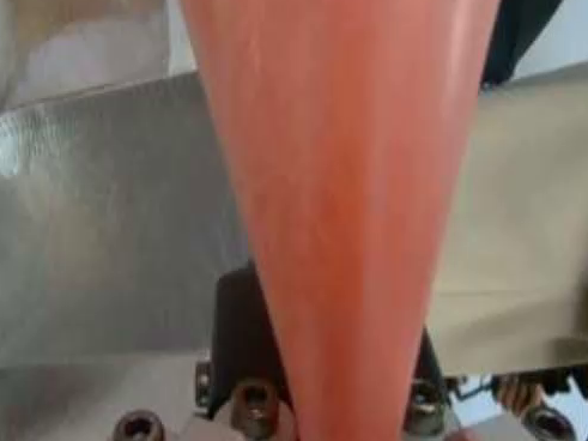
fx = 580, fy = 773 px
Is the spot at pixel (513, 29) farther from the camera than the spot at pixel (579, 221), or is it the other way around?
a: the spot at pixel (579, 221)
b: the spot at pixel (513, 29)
b
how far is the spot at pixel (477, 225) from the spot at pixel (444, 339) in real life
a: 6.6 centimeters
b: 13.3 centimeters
b
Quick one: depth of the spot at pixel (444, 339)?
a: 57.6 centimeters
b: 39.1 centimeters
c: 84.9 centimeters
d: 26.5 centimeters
c
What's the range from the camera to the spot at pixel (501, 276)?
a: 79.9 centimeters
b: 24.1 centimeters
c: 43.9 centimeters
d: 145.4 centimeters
a
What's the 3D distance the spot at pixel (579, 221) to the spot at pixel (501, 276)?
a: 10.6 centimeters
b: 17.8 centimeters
a
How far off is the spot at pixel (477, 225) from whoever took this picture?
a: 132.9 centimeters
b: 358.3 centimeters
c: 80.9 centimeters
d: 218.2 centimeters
c
